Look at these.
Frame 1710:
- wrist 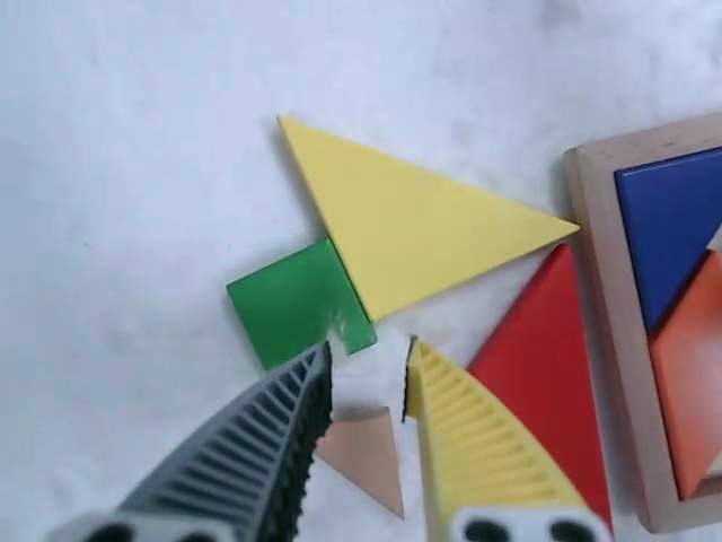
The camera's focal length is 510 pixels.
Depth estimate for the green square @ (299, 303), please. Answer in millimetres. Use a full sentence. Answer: In camera coordinates, the green square @ (299, 303) has a depth of 158 millimeters.
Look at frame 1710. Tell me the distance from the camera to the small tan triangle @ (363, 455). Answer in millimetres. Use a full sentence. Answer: The z-distance from the camera to the small tan triangle @ (363, 455) is 165 millimeters.
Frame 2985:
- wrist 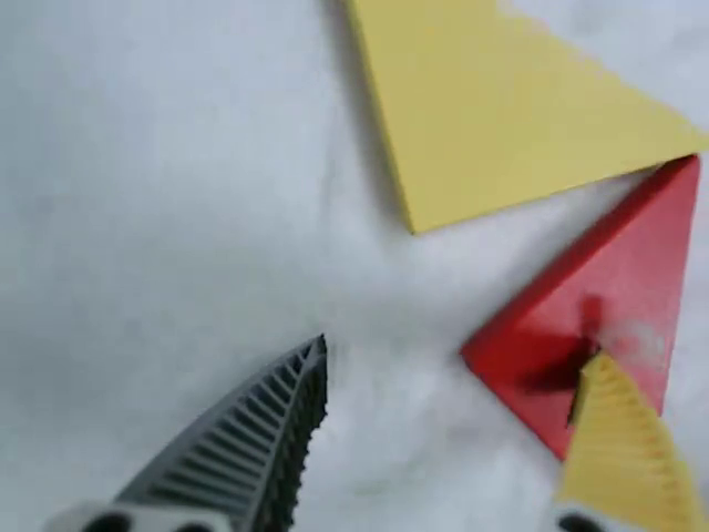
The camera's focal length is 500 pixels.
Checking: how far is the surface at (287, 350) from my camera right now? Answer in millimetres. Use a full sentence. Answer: The surface at (287, 350) is at a depth of 127 millimeters.
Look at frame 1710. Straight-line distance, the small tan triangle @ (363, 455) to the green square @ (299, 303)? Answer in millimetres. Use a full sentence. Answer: The direct distance between the small tan triangle @ (363, 455) and the green square @ (299, 303) works out to 54 millimeters.
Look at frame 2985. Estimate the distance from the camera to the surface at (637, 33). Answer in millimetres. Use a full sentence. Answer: Seen from the camera, the surface at (637, 33) lies at a depth of 115 millimeters.
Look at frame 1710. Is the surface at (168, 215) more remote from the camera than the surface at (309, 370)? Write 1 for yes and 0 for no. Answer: 1
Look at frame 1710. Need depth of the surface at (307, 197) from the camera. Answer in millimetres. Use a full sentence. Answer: Relative to the camera, the surface at (307, 197) sits at a depth of 163 millimeters.
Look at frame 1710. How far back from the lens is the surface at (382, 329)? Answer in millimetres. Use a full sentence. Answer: Measured from the camera, the surface at (382, 329) is 164 millimeters away.
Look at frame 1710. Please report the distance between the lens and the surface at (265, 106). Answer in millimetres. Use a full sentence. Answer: The distance from the camera to the surface at (265, 106) is 162 millimeters.
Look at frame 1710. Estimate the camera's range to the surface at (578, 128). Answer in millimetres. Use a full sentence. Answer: The surface at (578, 128) appears at a camera distance of 159 millimeters.
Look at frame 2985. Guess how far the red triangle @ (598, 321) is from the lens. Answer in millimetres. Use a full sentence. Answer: The estimated depth of the red triangle @ (598, 321) from the camera is 119 millimeters.
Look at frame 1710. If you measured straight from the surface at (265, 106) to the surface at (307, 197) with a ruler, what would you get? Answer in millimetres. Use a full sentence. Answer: The estimated distance from the surface at (307, 197) to the surface at (265, 106) is 31 millimeters.
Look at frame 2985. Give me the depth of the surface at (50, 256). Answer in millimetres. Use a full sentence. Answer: Along the camera's viewing axis, the surface at (50, 256) is 121 millimeters out.
